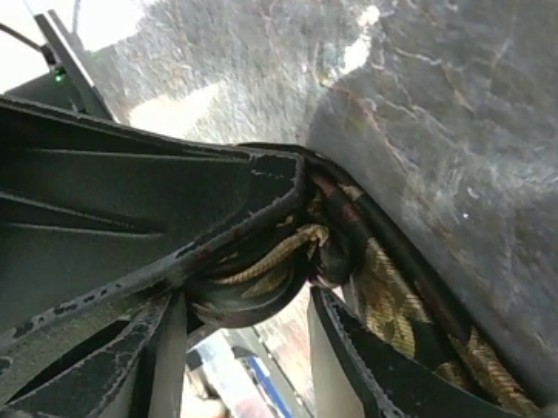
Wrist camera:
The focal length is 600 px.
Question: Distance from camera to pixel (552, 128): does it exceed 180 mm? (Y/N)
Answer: N

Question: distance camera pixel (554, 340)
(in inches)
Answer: approx. 4.0 in

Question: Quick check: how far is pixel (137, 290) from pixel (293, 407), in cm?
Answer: approx. 26.7 cm

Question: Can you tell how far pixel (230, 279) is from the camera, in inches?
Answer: approx. 5.6 in

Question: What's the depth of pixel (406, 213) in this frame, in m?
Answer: approx. 0.125 m

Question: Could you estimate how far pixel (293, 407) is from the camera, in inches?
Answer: approx. 14.6 in

